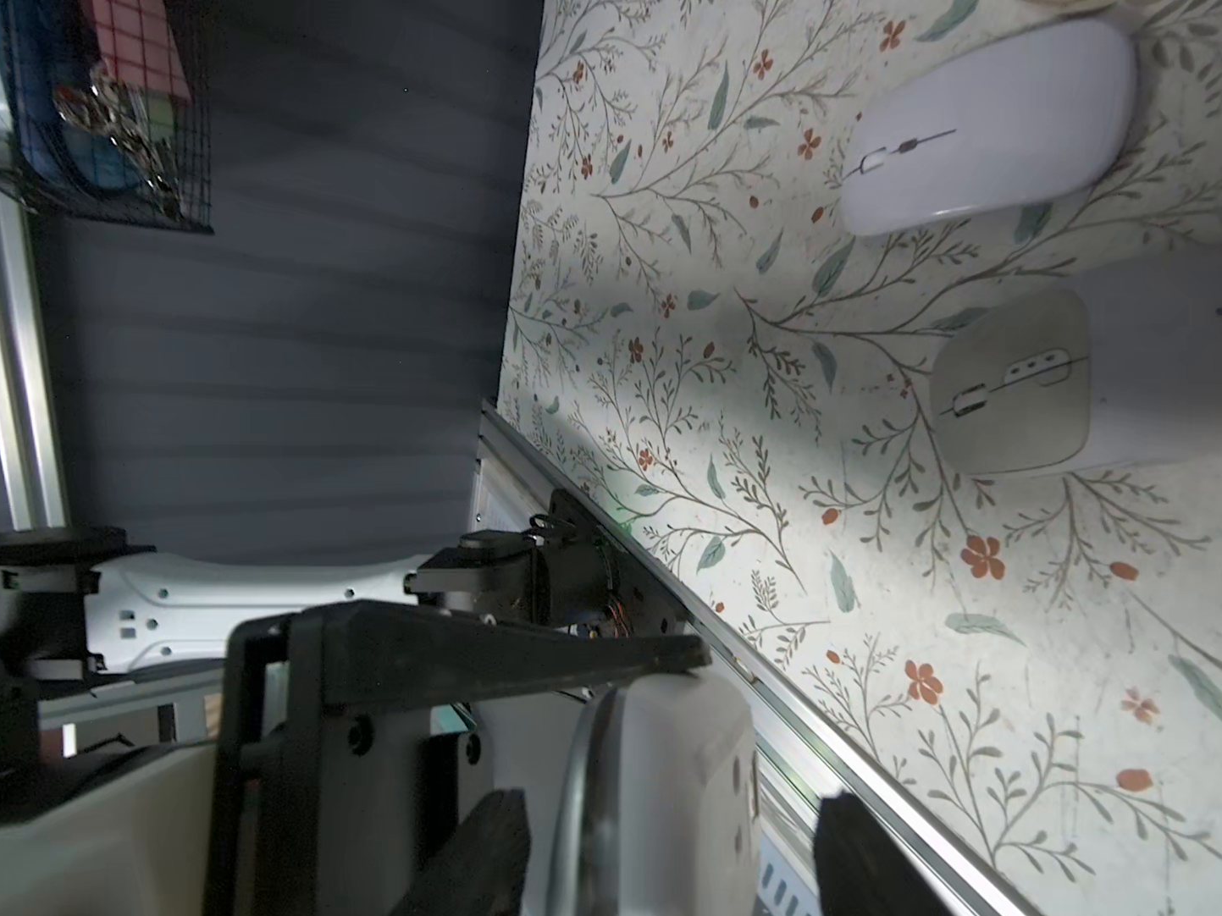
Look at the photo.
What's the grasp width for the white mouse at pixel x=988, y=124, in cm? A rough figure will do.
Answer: 6 cm
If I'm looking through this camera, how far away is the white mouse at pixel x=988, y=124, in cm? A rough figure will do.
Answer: 21 cm
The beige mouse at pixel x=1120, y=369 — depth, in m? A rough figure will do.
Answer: 0.17 m
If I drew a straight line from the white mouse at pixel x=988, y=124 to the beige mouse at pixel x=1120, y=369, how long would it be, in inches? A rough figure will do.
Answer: 4 in
